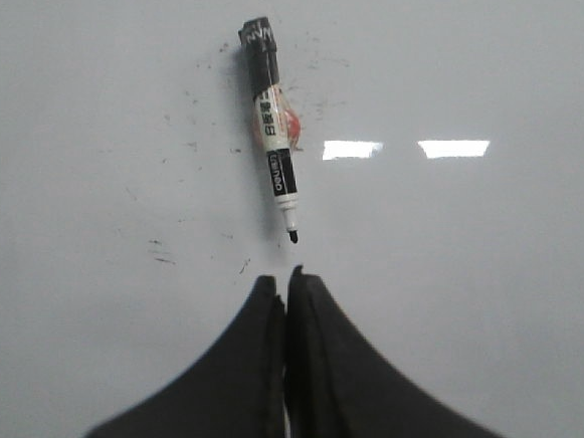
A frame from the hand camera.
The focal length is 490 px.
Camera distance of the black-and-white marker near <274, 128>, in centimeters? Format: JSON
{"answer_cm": 28.9}

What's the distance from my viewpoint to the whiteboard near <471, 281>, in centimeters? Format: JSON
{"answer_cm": 32.2}

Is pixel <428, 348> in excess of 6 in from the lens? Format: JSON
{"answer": true}

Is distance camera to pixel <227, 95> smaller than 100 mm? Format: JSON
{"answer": false}

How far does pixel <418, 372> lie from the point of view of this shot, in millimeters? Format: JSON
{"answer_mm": 327}

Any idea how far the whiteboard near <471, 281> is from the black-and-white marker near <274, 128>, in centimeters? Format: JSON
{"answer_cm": 16.1}

